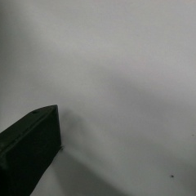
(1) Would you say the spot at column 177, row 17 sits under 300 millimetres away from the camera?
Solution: yes
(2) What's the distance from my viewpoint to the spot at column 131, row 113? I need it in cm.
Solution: I'd estimate 12.6 centimetres.
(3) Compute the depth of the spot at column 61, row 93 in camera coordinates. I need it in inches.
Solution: It's 5.0 inches away.
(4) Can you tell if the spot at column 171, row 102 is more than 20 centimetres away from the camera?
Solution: no
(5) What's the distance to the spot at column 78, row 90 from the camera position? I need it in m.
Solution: 0.139 metres from the camera.
